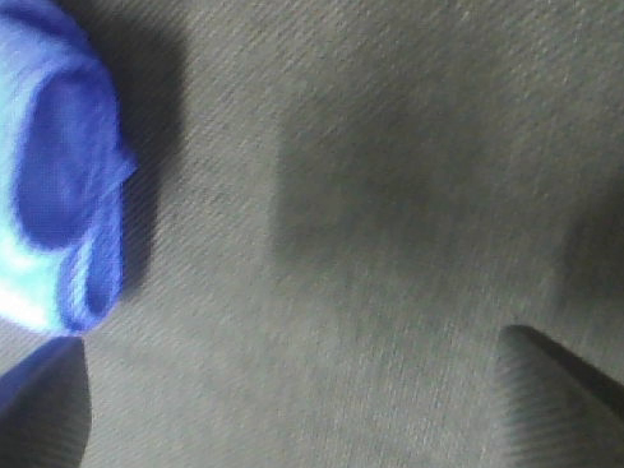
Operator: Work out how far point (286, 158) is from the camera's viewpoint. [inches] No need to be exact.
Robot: 6
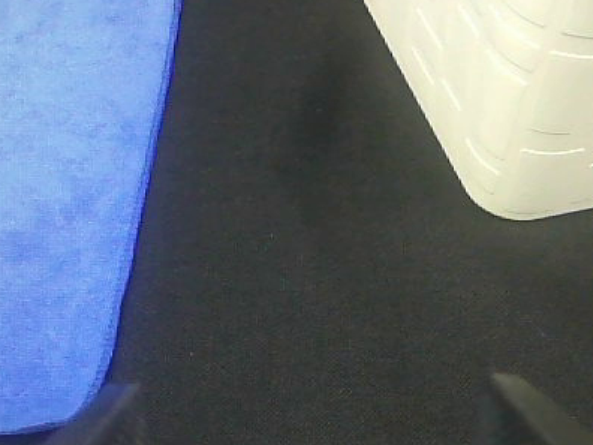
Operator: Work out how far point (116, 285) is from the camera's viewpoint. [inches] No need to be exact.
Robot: 14
